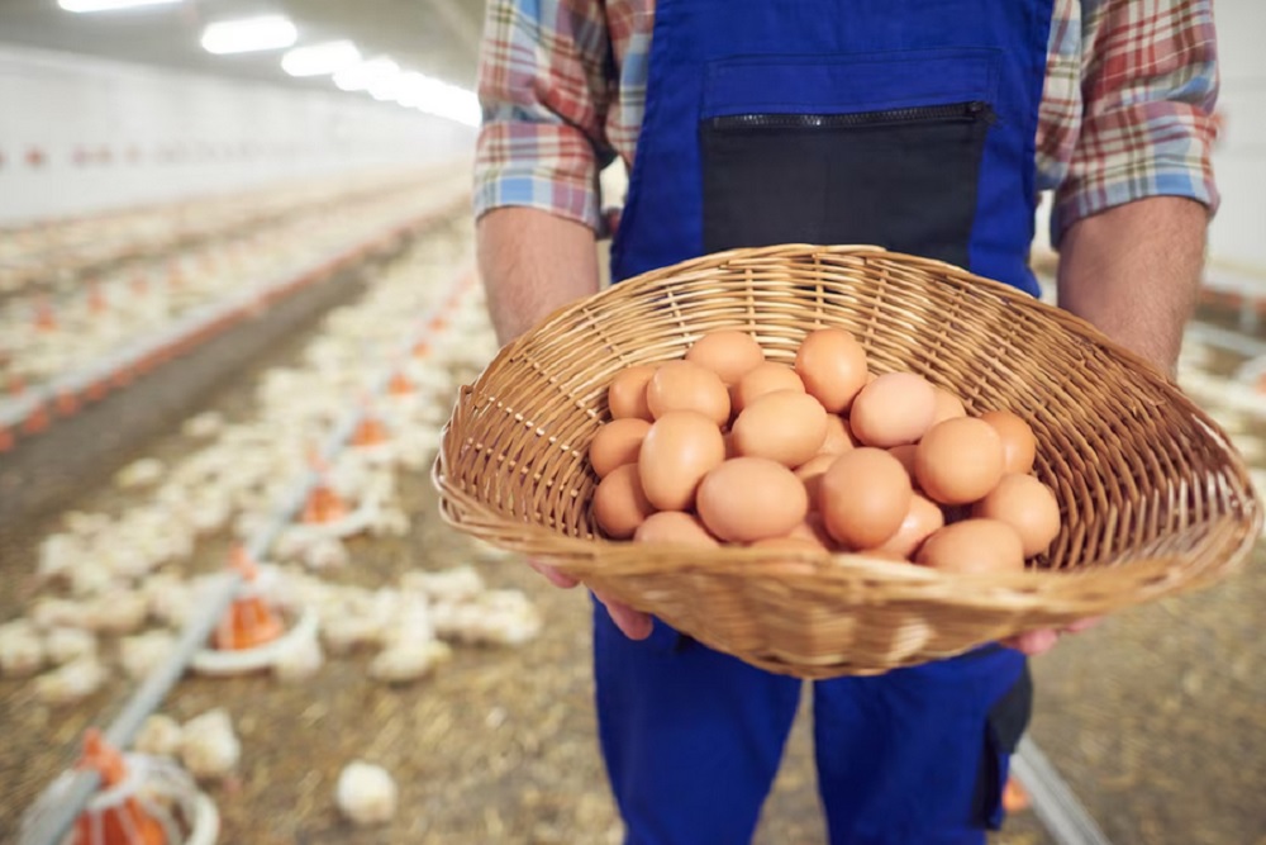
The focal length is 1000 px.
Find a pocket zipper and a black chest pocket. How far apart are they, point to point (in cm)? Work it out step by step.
Pocket zipper: at (860, 118), depth ≈ 61.5 cm
Black chest pocket: at (848, 160), depth ≈ 62.6 cm
Difference in the image plane ≈ 2.3 cm
Depth difference = 62.6 − 61.5 = 1.1 cm
Total distance = √(difference in the image plane² + depth difference²) = √(2.3² + 1.1²) = 2.5 cm
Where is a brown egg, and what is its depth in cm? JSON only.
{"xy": [751, 499], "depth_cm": 52.0}
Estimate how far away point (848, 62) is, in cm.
61.2
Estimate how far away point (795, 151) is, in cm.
62.6
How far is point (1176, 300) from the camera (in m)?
0.645
